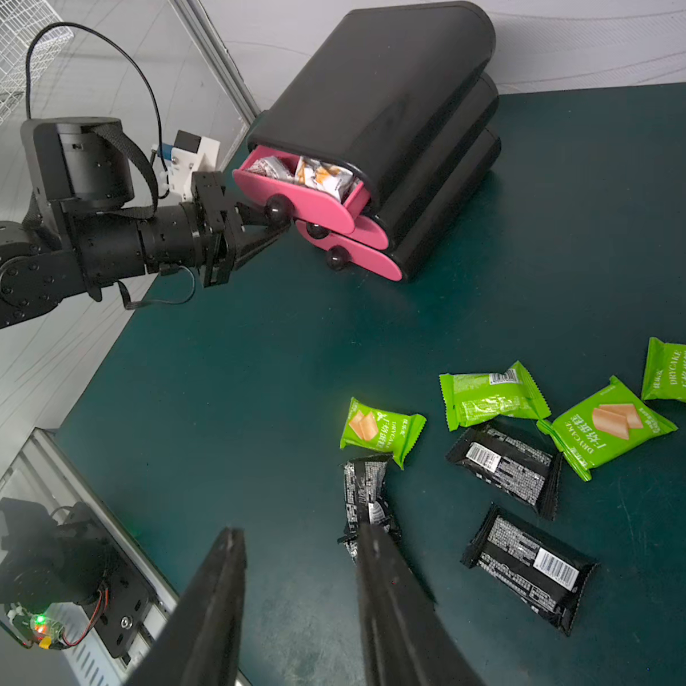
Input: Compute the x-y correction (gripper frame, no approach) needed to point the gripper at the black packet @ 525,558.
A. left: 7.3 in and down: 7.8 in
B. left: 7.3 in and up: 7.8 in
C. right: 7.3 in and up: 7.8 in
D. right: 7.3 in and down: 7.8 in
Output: D
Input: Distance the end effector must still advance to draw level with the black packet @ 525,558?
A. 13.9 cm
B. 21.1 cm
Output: A
